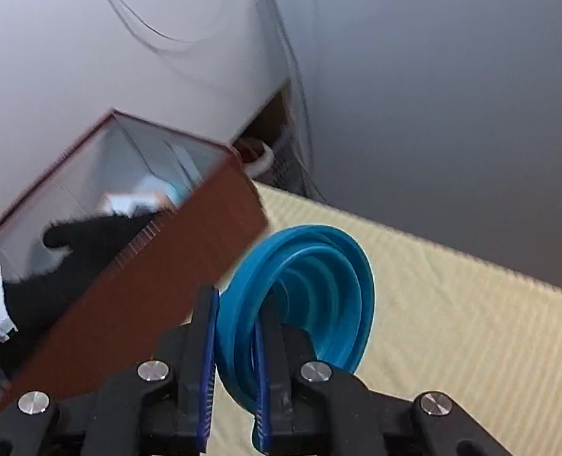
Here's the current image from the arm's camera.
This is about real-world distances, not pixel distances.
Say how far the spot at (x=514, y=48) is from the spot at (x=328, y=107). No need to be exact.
15 inches
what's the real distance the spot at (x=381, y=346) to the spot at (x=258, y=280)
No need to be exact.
8 inches
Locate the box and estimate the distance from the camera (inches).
(x=168, y=261), 11 inches
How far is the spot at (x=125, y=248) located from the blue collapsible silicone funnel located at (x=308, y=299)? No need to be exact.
8 inches
